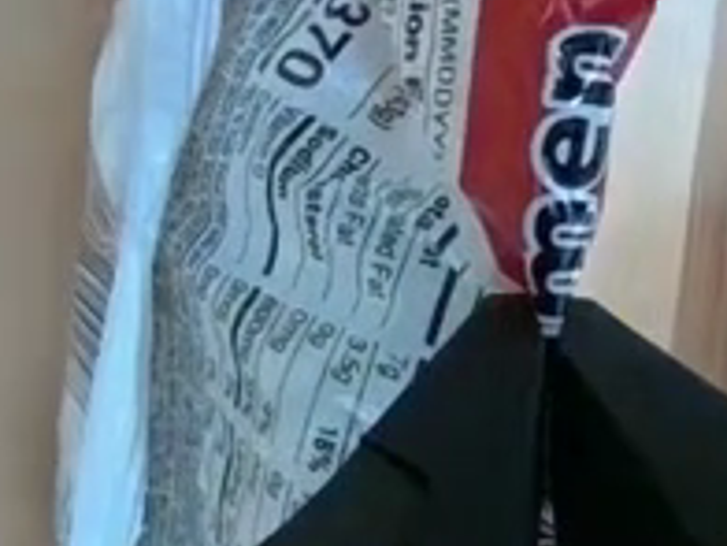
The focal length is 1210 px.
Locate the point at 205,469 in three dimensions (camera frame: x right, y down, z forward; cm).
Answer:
(-1.8, 2.2, 14.0)

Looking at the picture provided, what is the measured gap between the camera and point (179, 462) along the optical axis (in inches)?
5.69

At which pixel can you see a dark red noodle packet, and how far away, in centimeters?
(343, 102), 12.1 centimeters

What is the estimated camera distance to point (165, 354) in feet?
0.479

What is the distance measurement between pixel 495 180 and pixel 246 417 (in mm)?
44

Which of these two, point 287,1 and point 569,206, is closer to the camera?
point 569,206

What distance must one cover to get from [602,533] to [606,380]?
0.034 feet

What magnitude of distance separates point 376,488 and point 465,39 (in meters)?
0.050

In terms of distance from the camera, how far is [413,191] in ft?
0.372

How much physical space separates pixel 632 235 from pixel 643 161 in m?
0.017

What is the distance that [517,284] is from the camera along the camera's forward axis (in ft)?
0.343

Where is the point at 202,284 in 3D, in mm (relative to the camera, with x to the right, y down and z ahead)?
(-18, 1, 138)

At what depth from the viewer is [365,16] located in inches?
4.70

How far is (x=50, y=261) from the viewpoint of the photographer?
0.191m

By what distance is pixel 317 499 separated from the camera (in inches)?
2.74

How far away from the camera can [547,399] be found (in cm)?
8.8
